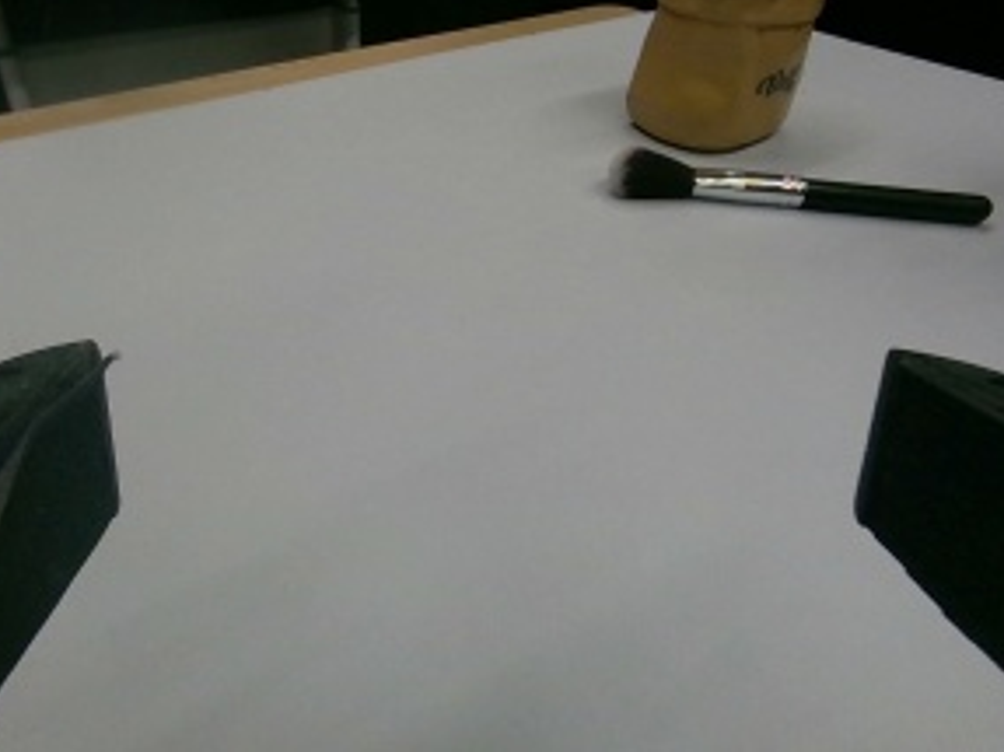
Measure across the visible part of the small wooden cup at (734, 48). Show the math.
Real size ~ 7.1 cm
Edges: (652, 23), (799, 69)
Size in the image = sqrt((799 - 652)**2 + (69 - 23)**2) = 154 px
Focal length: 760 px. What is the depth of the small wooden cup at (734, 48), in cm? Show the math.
Distance from the camera = focal length * real size / size in the image = 760 * 7.1 / 154 = 35.0 cm
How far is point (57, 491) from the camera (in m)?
0.075
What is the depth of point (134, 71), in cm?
162.2
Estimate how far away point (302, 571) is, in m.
0.173
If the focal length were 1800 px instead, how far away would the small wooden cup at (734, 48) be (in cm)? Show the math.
Distance from the camera = focal length * real size / size in the image = 1800 * 7.1 / 154 = 83.0 cm
